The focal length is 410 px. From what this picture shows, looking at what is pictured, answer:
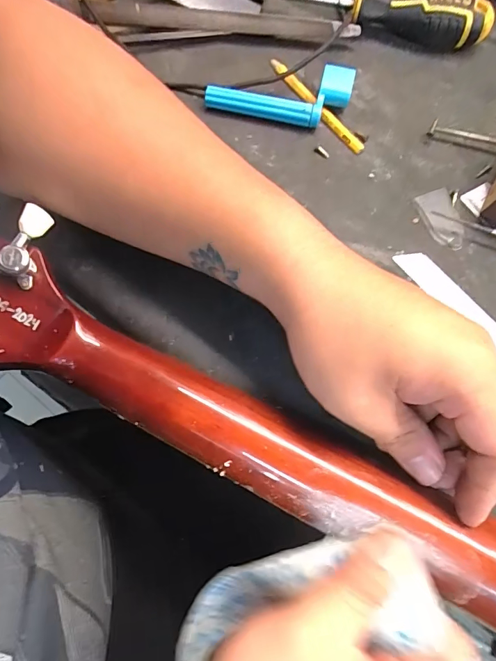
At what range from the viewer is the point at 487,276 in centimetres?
27.9

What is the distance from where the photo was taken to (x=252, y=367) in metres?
0.255

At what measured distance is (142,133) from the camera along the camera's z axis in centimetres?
22.2

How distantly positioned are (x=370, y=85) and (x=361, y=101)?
0.063ft

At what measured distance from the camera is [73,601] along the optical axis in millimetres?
260

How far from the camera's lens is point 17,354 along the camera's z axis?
0.744ft

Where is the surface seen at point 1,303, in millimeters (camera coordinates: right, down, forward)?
(-143, -15, 232)

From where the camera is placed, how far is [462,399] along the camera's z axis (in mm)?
174

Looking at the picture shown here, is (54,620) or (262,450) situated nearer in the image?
(262,450)

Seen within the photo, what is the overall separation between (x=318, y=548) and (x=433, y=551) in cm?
5.5

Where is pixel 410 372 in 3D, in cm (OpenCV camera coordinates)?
(6.8, 1.8, 17.5)

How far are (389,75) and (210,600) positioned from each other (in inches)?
16.24

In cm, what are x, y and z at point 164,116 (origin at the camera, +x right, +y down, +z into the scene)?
(-4.6, -11.7, 22.8)

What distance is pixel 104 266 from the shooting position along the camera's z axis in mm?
269

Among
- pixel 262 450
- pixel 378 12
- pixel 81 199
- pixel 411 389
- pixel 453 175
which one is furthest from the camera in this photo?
pixel 378 12

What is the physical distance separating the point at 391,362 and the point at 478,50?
12.69 inches

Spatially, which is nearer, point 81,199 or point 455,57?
point 81,199

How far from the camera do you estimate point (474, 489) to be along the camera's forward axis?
7.48 inches

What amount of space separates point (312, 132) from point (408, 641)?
0.323 metres

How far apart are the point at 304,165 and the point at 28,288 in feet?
0.685

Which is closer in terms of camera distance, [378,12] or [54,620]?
[54,620]

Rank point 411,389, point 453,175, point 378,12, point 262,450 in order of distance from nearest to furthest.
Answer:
1. point 411,389
2. point 262,450
3. point 453,175
4. point 378,12

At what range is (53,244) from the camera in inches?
10.63
